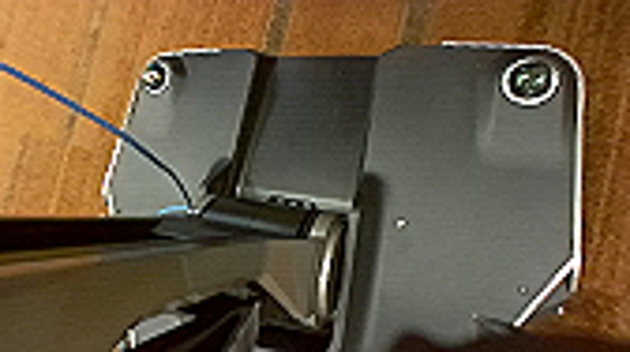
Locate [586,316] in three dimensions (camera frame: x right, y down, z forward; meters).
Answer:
(0.469, 0.243, 0.582)

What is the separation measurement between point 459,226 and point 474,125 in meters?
0.121

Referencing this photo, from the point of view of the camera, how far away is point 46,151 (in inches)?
42.19

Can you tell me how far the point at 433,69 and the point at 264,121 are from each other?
25.4 centimetres

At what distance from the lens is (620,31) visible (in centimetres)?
60.0

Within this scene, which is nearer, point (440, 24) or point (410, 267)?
point (410, 267)

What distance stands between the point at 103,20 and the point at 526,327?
128.7 centimetres

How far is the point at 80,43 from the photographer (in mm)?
1068

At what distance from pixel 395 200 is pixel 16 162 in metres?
1.284

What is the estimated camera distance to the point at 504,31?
662 millimetres

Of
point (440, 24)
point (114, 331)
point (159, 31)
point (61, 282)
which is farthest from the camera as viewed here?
point (159, 31)

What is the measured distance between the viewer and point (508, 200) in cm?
37.0

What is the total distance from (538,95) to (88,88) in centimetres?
115.8

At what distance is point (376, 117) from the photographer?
1.424 ft

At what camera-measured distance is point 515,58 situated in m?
0.398

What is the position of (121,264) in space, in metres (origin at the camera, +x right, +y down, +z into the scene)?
(-0.081, 0.037, 0.143)

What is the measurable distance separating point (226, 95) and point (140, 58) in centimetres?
62.3

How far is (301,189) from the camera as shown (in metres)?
0.477

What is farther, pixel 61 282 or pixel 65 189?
pixel 65 189

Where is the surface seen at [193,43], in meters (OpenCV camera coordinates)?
(-0.327, -0.360, 0.914)

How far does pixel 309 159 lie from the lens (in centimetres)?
48.8

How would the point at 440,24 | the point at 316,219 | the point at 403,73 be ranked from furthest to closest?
the point at 440,24 → the point at 403,73 → the point at 316,219

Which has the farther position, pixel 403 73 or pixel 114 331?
pixel 403 73
